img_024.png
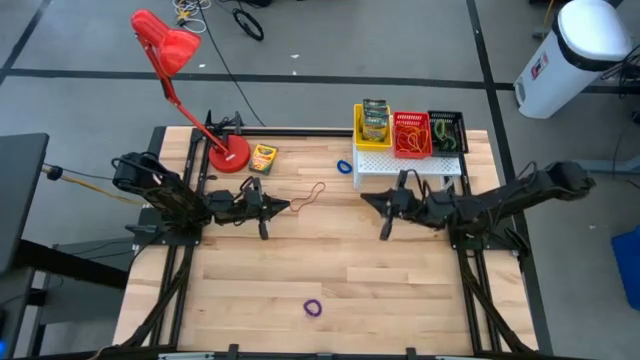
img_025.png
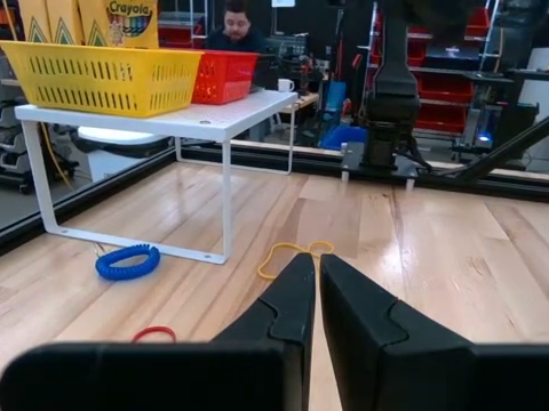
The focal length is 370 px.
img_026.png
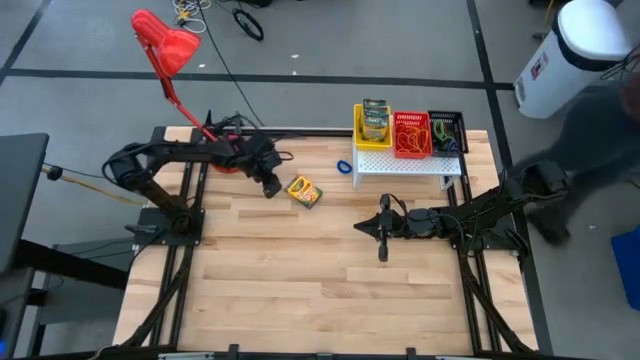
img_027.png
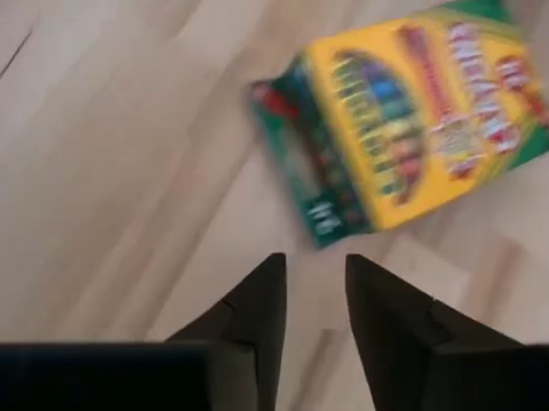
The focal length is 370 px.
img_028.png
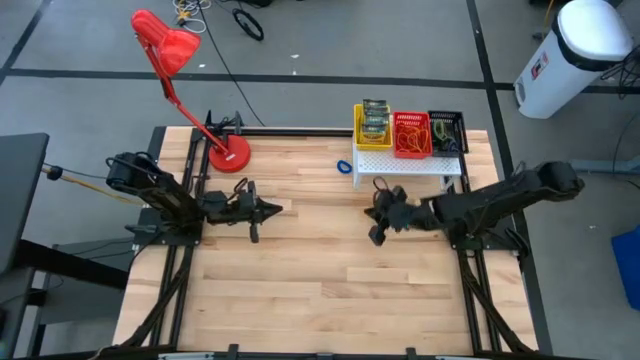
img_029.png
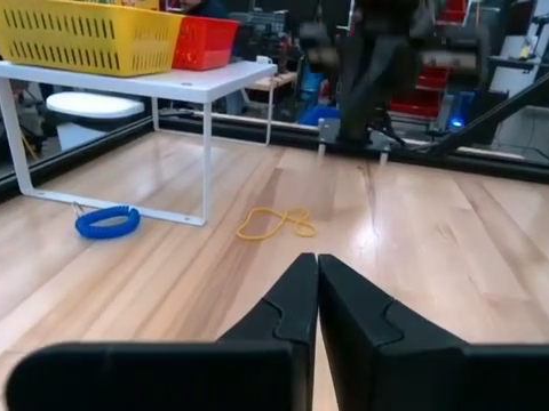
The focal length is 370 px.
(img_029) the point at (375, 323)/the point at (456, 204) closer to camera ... The point at (375, 323).
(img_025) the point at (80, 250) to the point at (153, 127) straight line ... 16 cm.
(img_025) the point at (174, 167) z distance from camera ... 66 cm.
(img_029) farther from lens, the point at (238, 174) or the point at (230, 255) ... The point at (238, 174).
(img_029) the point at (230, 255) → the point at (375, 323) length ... 28 cm.
